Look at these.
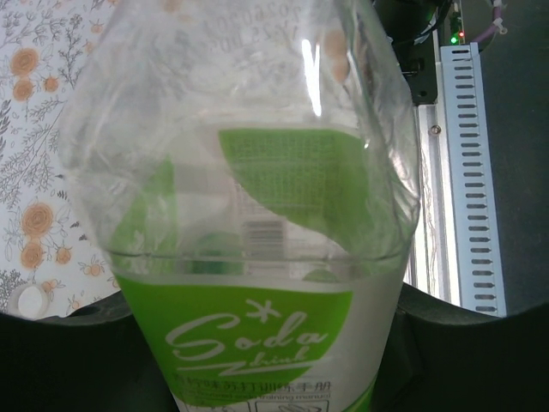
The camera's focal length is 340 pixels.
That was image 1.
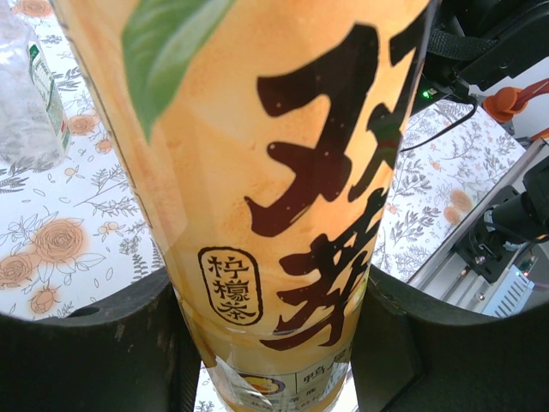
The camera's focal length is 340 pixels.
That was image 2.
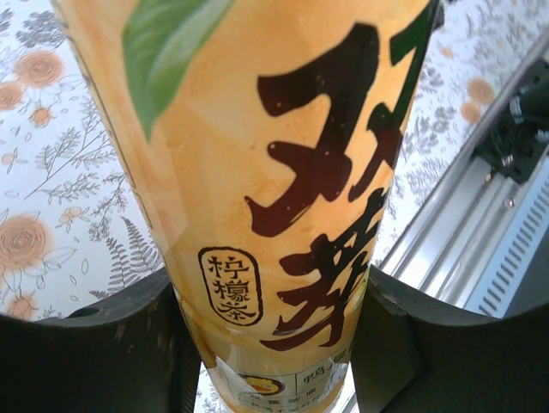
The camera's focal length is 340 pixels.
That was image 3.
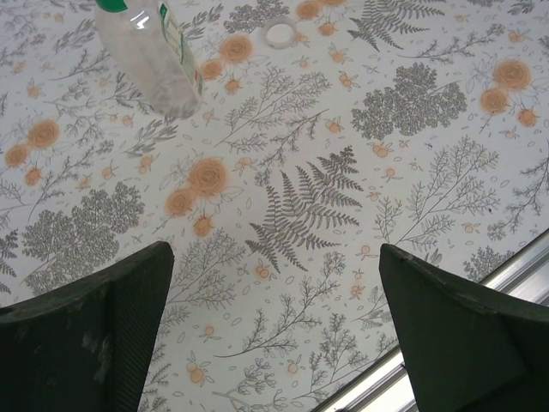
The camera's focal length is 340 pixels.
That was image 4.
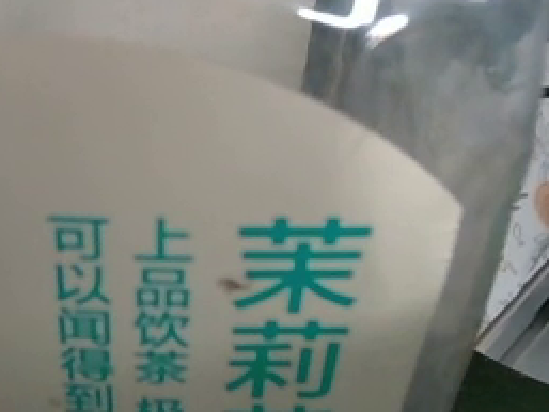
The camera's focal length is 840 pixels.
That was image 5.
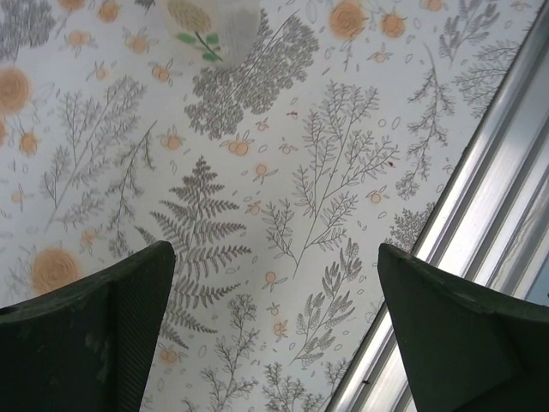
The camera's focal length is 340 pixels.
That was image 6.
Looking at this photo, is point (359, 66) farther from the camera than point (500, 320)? Yes
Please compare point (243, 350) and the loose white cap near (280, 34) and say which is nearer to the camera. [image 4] point (243, 350)
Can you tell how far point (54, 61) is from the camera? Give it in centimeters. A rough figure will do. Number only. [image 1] 43
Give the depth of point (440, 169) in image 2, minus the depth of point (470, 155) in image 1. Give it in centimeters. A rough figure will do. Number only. 19
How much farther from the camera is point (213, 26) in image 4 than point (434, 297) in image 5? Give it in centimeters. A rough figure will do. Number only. 36
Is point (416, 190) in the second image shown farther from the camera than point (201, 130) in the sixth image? Yes
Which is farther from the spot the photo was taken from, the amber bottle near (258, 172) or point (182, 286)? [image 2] point (182, 286)
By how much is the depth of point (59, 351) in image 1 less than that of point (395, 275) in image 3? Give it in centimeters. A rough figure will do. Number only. 28
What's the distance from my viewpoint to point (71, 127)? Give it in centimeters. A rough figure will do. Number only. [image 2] 38
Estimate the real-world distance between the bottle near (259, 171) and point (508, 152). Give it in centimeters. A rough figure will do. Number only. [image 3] 45
